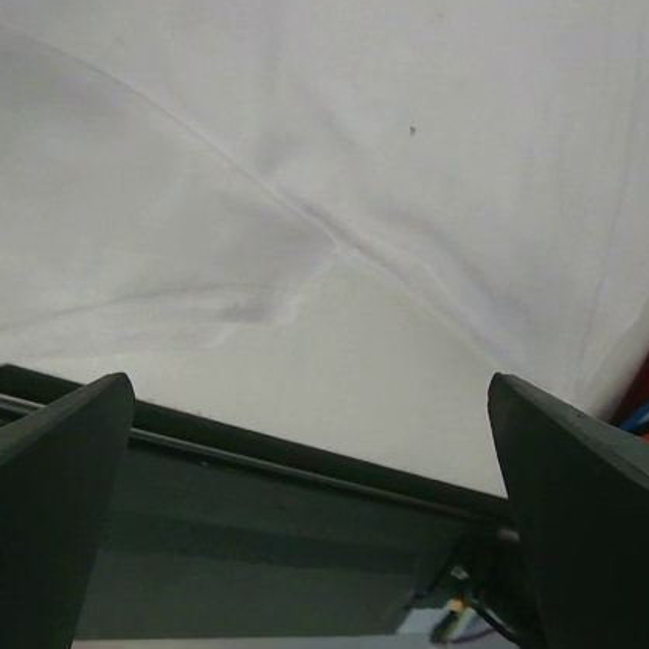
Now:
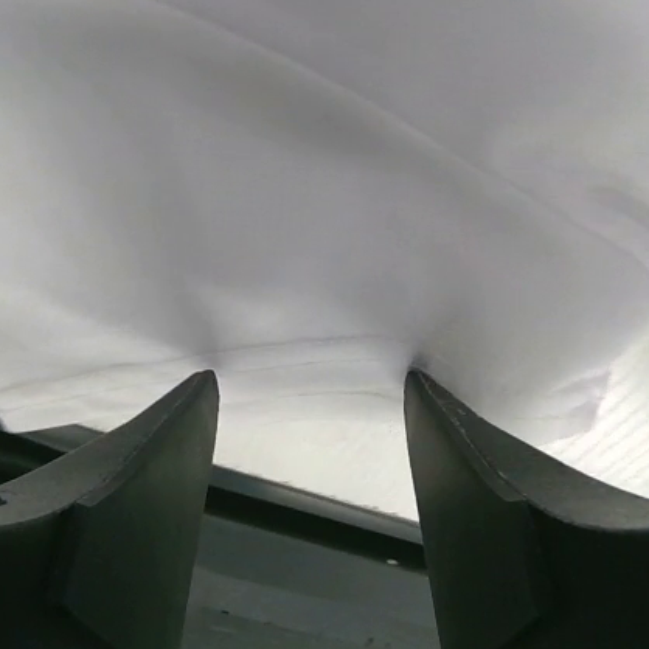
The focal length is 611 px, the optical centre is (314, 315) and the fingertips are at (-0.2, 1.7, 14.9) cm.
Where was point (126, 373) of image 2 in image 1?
[82, 313]
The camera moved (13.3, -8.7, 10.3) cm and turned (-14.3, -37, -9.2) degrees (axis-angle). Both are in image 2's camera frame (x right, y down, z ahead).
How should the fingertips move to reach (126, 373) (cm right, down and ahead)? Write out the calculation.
Match in image 1: (82, 313)
Lens distortion: small
Without the rotation = (82, 313) rotated by (14.3, 37, 9.2) degrees = (508, 149)
Shift in x = 508 − 126 = 382 px
Pixels from centre = 508 − 314 = 194 px
Depth = (focal length × move right − pixels from centre × move ahead) ÷ shift = (611 × 13.3 − 194 × 10.3) ÷ 382 = (8126.3 − 1998.2) ÷ 382 = 6128.1 ÷ 382 = 16.0 cm
Right of the camera = (x − centre x) × depth ÷ focal length = (126 − 314) × 16.0 ÷ 611 = -4.9 cm
Down from the camera = (y − centre y) × depth ÷ focal length = (373 − 315) × 16.0 ÷ 611 = 1.5 cm
Offset = (right, down, depth) − fingertips = (-4.9, 1.5, 16.0) − (-0.2, 1.7, 14.9) = (-4.7, -0.2, 1.1) cm
Between the fingers? maybe
